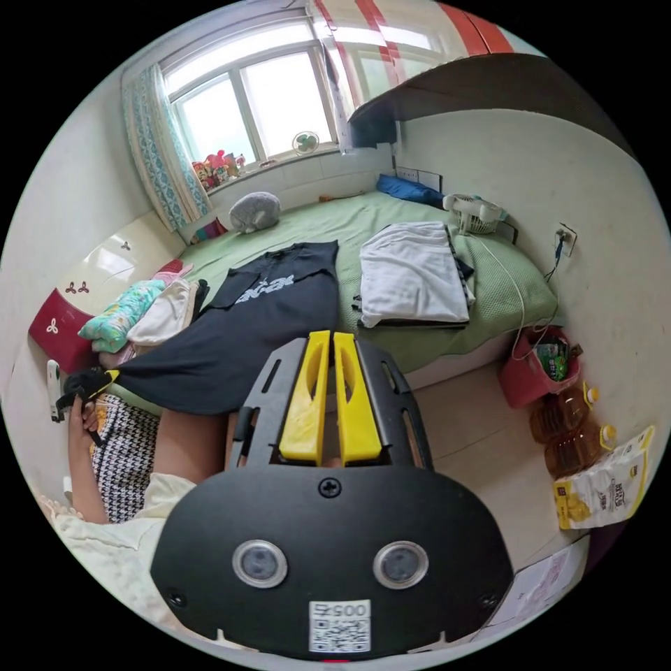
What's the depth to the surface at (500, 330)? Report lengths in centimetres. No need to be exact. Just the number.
42

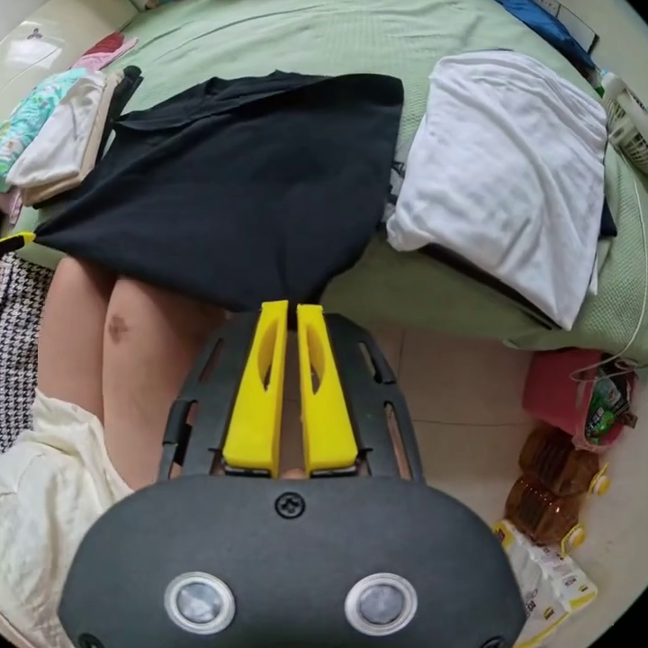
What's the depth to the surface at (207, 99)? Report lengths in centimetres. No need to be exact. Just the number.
28

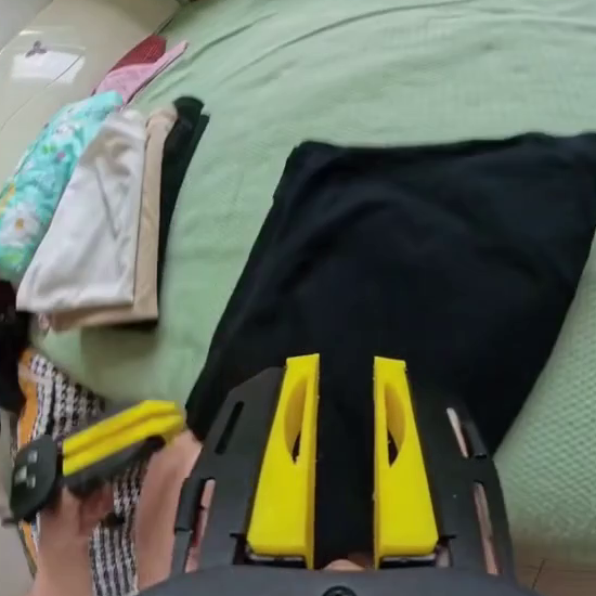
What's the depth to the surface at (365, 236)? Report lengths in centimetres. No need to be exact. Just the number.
26

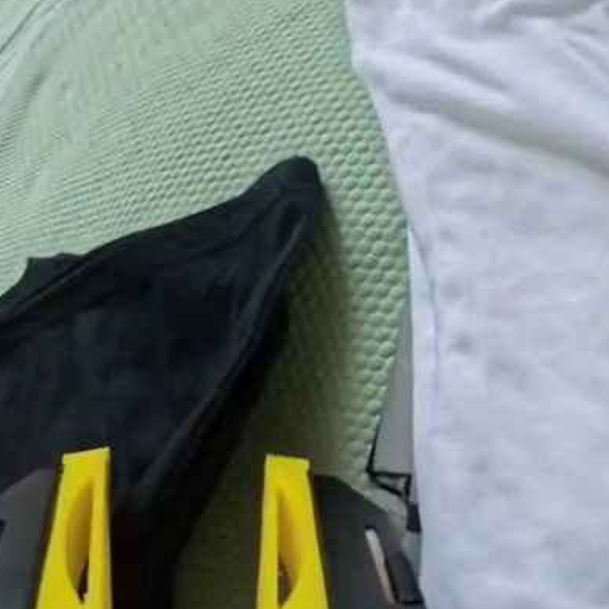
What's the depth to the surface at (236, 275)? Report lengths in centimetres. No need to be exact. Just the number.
21

